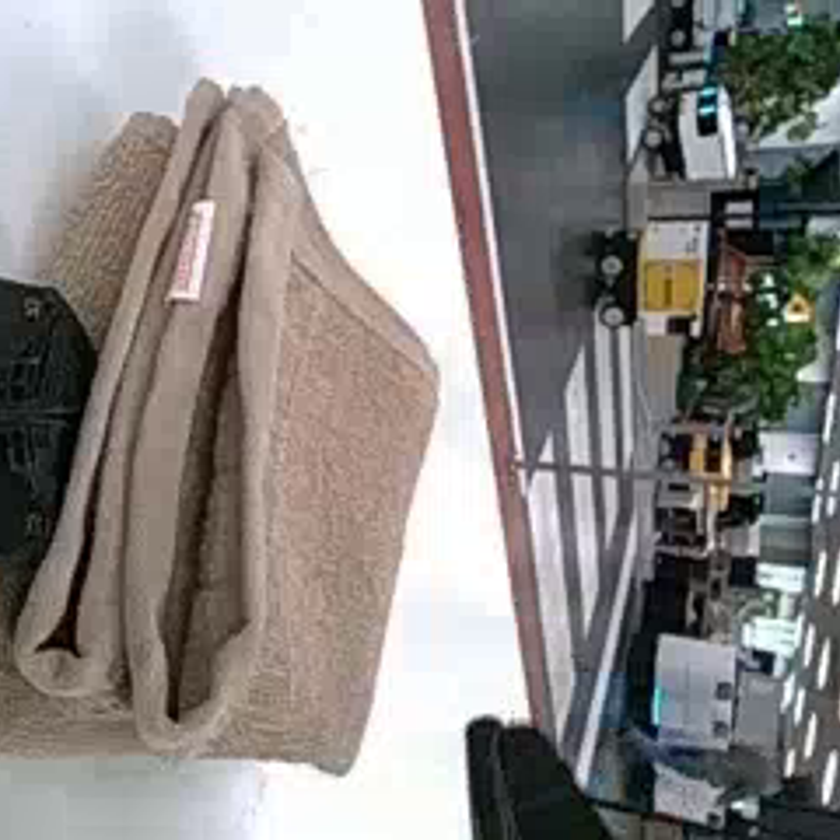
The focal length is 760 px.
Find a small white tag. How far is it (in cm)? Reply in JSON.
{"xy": [187, 285], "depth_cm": 19.7}
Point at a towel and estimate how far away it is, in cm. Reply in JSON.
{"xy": [176, 638], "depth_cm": 19.5}
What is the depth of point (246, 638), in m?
0.192
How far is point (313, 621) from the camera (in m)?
0.271
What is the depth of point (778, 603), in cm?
811.6
